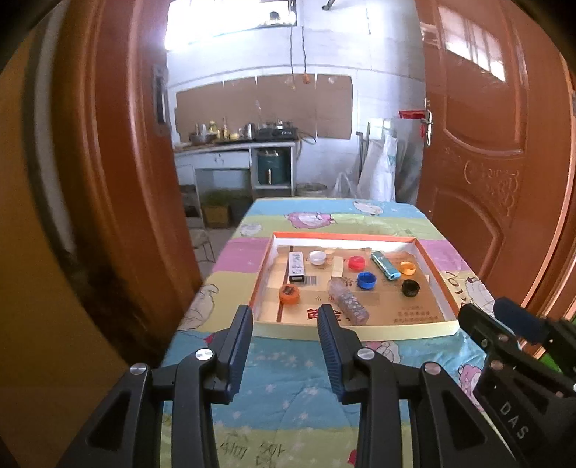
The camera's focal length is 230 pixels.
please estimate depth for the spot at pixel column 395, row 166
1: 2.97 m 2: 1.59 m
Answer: 2
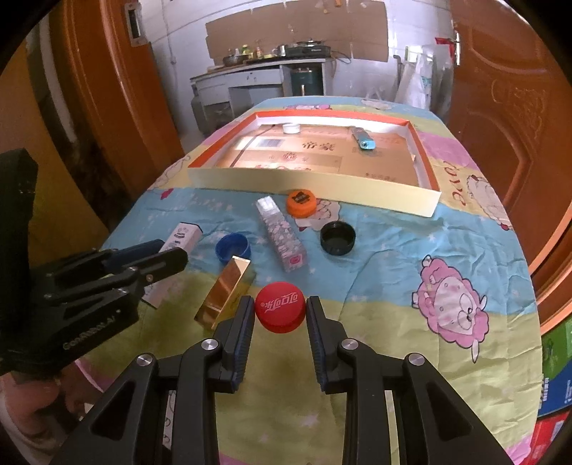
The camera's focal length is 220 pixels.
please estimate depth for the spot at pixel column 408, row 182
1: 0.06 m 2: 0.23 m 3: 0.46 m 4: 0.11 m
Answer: 2
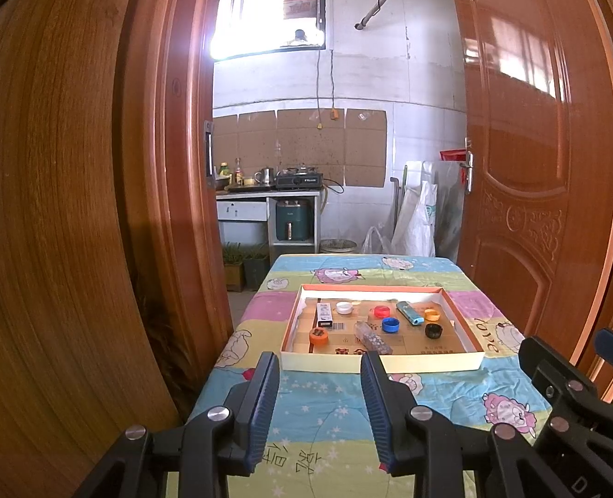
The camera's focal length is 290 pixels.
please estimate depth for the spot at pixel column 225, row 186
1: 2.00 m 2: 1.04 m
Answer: 1
